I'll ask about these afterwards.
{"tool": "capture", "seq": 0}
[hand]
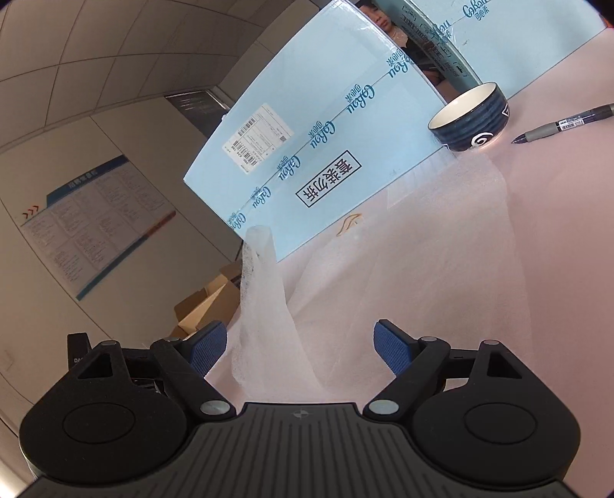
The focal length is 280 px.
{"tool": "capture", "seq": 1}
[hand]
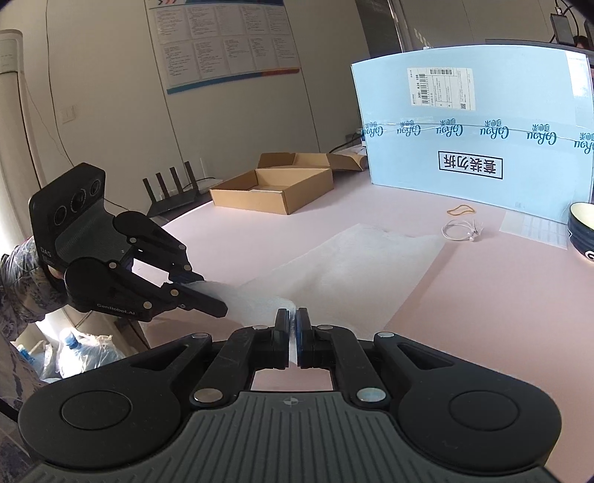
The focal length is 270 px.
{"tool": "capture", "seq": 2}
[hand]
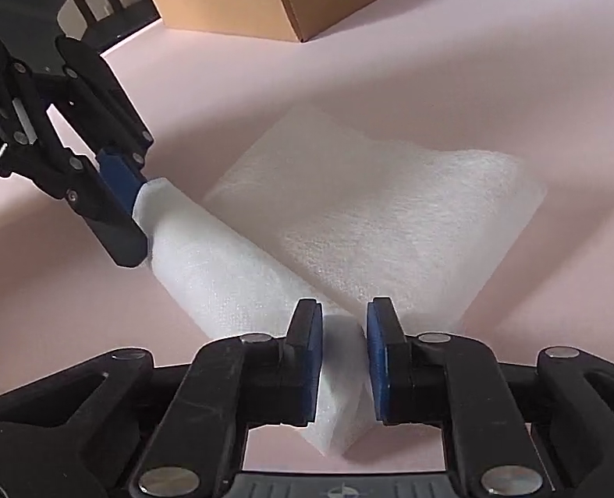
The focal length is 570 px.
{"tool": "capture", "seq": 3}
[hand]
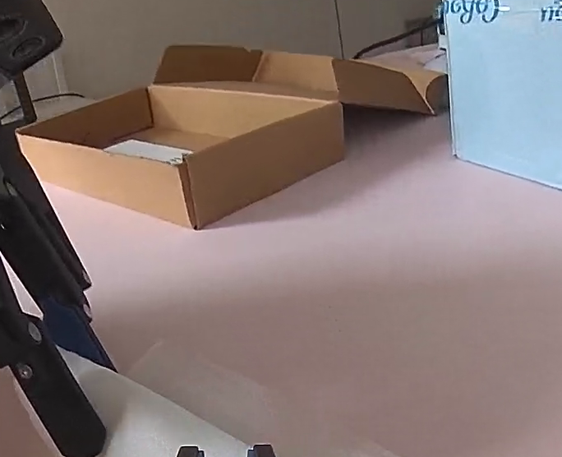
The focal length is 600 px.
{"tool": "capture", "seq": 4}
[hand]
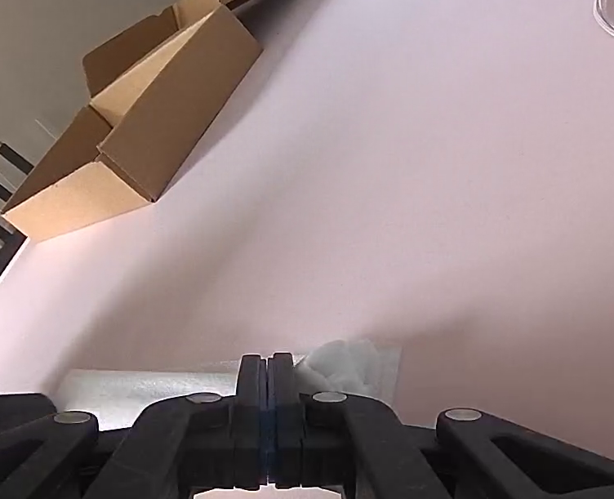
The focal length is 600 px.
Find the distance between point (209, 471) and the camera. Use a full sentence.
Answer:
Relative to the camera, point (209, 471) sits at a depth of 10.0 cm.
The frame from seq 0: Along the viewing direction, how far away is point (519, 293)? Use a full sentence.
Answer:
The distance from the camera to point (519, 293) is 12.6 cm.
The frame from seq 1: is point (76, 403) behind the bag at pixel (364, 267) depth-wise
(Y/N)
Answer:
N
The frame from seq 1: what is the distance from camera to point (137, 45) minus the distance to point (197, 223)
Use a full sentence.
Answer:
The extra depth of point (137, 45) over point (197, 223) is 56.1 cm.
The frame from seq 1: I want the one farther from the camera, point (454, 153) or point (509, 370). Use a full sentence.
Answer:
Checking point (454, 153) against point (509, 370), the farther from the camera turns out to be point (454, 153).
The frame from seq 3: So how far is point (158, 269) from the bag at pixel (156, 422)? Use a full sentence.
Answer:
Between point (158, 269) and the bag at pixel (156, 422), the distance is 17.6 cm.
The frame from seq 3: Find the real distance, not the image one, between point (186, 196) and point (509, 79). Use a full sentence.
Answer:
Point (186, 196) and point (509, 79) sit about 24.5 cm from each other.
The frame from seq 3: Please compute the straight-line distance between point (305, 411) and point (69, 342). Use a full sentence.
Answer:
The Euclidean distance from point (305, 411) to point (69, 342) measures 10.2 cm.
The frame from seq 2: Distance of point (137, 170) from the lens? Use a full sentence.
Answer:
Point (137, 170) sits 27.6 cm from the camera.
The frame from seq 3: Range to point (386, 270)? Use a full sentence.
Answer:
The scene depth at point (386, 270) is 33.5 cm.
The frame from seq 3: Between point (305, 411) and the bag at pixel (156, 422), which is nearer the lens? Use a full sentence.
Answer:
Of the bag at pixel (156, 422) and point (305, 411), the lower depth value goes to the bag at pixel (156, 422).
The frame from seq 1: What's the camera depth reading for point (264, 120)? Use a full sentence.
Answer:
The estimated depth of point (264, 120) from the camera is 193.6 cm.
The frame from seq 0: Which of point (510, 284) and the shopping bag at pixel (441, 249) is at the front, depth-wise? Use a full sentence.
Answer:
Of the two, point (510, 284) and the shopping bag at pixel (441, 249), the one nearest the camera is point (510, 284).
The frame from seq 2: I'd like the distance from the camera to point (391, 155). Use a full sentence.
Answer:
Seen from the camera, point (391, 155) lies at a depth of 24.3 cm.
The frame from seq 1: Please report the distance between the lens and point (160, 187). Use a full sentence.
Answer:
The camera sees point (160, 187) at a depth of 154.7 cm.
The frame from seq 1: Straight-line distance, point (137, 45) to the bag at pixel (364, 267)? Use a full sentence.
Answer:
Point (137, 45) and the bag at pixel (364, 267) sit about 186.5 cm from each other.
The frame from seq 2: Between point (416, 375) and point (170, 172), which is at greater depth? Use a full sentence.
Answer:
Depth comparison of point (416, 375) and point (170, 172): the farther is point (170, 172).
